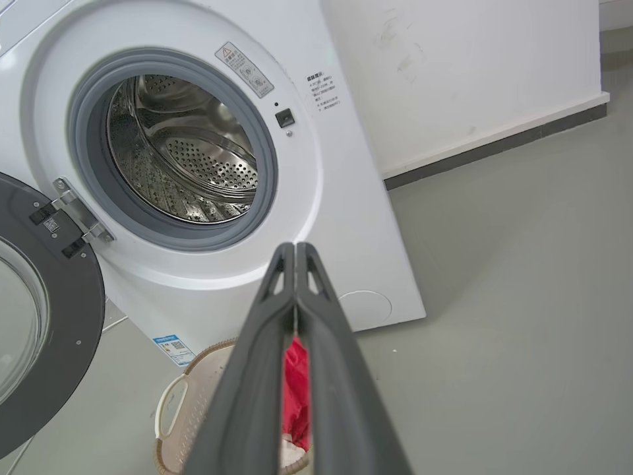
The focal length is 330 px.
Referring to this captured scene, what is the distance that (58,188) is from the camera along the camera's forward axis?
0.533 metres

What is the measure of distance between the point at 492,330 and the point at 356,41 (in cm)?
80.2

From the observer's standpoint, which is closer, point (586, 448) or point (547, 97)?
point (586, 448)

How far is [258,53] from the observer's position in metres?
0.406

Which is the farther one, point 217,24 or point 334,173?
point 334,173

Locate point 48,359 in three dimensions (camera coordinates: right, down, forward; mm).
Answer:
(-442, 202, 493)

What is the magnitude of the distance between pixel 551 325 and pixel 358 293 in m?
0.334

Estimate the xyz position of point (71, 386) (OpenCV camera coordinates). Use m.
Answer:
(-0.429, 0.263, 0.529)

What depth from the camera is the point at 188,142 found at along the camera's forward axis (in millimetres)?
858

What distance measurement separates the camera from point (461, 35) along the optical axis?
0.893 m

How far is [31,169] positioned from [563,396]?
3.001 feet

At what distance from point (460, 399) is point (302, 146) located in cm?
47.9

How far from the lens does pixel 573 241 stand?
0.705 meters

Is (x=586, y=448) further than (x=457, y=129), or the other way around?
(x=457, y=129)

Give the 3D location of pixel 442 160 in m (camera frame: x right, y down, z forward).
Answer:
(0.405, -0.250, 1.089)

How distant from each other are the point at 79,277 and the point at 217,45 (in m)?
0.450

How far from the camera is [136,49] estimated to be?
409 mm

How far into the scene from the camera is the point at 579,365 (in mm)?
522

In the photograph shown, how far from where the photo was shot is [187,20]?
1.270 ft

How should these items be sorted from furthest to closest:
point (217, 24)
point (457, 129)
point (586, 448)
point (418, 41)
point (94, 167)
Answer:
1. point (457, 129)
2. point (418, 41)
3. point (94, 167)
4. point (586, 448)
5. point (217, 24)

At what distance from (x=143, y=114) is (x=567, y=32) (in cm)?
114.6

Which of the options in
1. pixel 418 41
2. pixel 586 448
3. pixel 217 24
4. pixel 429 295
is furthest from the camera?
pixel 418 41

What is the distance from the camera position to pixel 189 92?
775 mm
